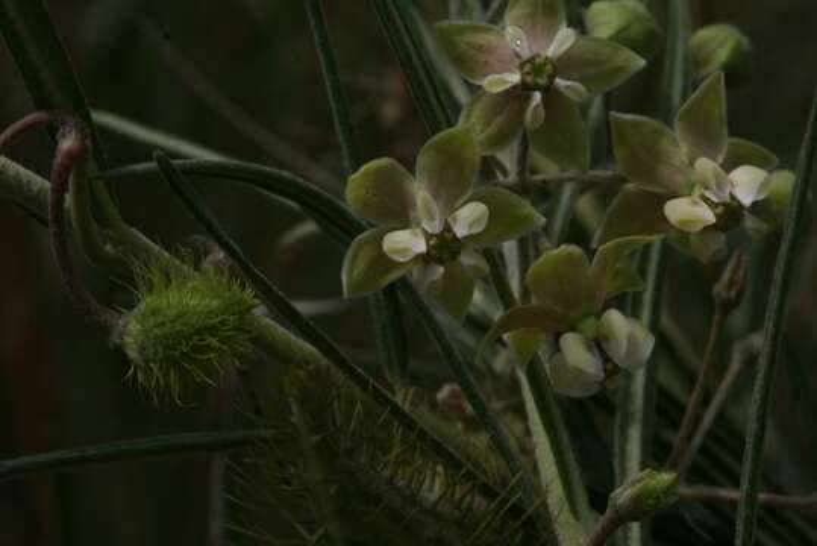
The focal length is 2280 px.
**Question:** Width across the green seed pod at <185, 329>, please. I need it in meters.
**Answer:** 0.012

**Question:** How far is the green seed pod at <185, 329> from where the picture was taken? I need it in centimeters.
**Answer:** 20.4

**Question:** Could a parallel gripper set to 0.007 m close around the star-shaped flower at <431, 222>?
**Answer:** Nope

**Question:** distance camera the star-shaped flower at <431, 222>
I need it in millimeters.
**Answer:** 218

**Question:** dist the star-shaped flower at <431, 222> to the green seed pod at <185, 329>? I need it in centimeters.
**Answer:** 2.8

